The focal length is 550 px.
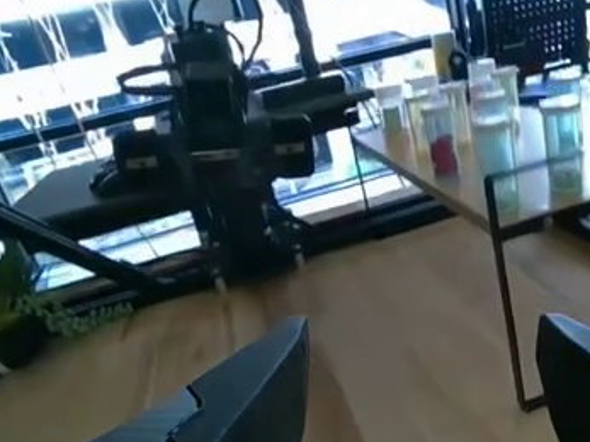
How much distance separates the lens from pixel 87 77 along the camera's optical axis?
142.19 inches

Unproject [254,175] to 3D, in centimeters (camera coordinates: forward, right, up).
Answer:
(56.5, -3.8, 4.5)

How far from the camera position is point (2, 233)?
69.7 centimetres

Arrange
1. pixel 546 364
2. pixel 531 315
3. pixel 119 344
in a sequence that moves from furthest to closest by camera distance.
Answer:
1. pixel 119 344
2. pixel 531 315
3. pixel 546 364

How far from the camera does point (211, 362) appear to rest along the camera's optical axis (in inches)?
22.21

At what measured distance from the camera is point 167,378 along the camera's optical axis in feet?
1.836

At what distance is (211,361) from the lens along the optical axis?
1.863 feet

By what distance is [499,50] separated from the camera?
222.2cm

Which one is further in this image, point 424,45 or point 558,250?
point 424,45

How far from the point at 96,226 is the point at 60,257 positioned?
1.269ft

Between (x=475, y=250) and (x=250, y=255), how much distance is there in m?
0.292

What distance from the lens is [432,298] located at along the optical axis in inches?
22.16

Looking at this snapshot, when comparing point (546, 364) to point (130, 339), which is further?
point (130, 339)

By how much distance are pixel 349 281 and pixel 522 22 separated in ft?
6.532

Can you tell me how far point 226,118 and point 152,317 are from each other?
28.2 centimetres

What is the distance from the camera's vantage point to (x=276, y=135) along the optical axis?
565 millimetres

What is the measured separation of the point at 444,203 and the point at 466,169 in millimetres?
54

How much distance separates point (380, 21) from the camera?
3703 millimetres

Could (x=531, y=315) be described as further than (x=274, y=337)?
Yes

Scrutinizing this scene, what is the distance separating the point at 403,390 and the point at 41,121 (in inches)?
144.89

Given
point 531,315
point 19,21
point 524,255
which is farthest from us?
point 19,21

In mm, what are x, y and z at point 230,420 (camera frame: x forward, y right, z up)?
(65, -7, -23)

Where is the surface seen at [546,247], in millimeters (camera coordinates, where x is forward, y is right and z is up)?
(597, 289, -30)
